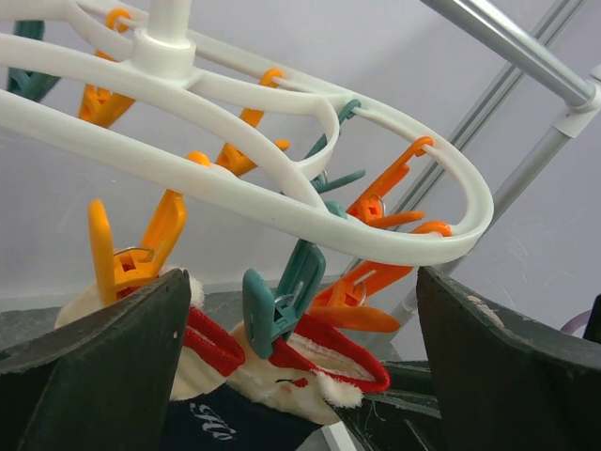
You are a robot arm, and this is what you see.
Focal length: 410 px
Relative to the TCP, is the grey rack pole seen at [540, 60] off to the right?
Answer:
Yes
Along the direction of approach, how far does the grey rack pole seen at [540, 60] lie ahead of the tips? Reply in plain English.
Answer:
The axial distance from the jaws to the grey rack pole seen at [540, 60] is 184 mm.
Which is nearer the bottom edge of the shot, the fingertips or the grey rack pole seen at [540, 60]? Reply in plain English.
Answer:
The fingertips are closer to the bottom edge than the grey rack pole seen at [540, 60].
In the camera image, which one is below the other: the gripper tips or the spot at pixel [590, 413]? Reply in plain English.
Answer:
The spot at pixel [590, 413] appears below the gripper tips in the camera image.
